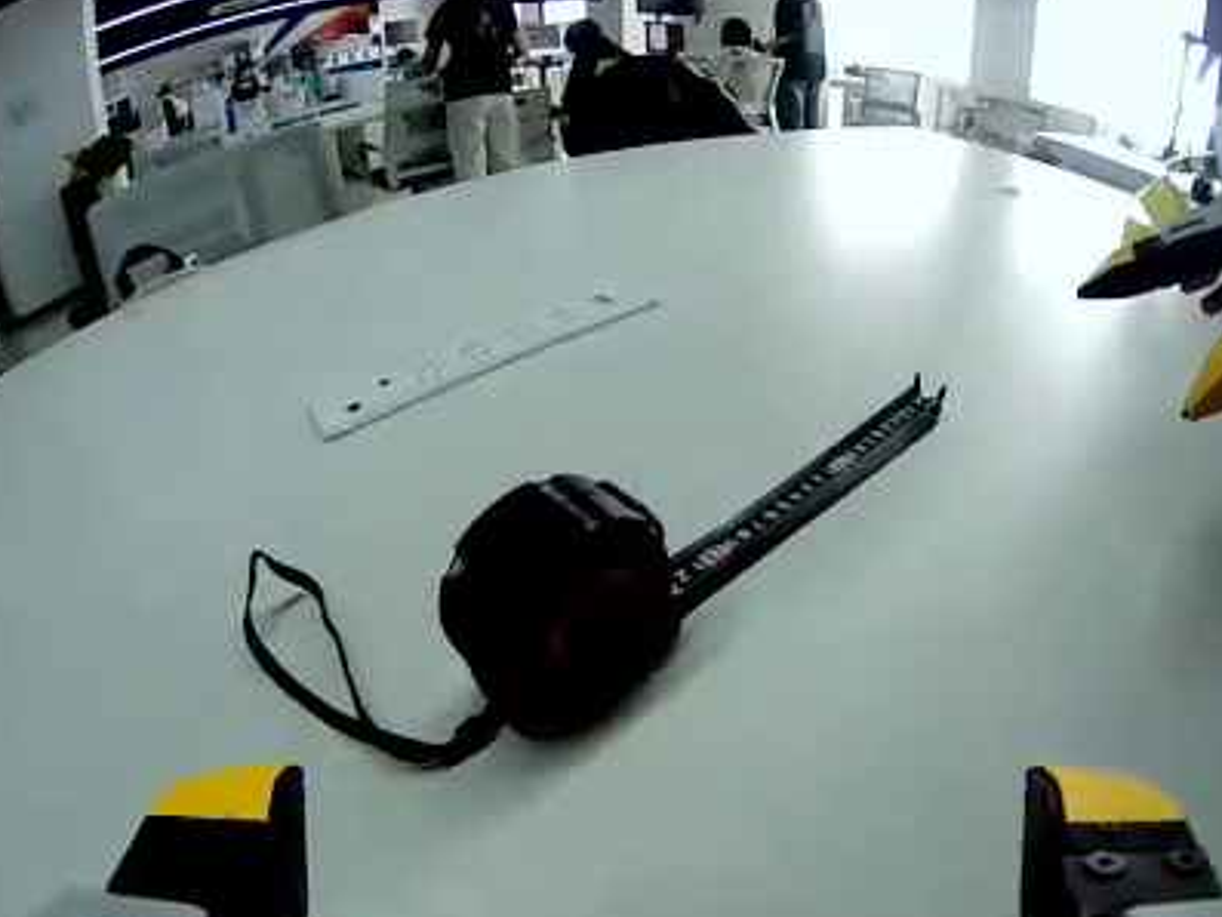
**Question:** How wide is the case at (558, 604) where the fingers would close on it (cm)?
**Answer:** Approximately 8.4 centimeters.

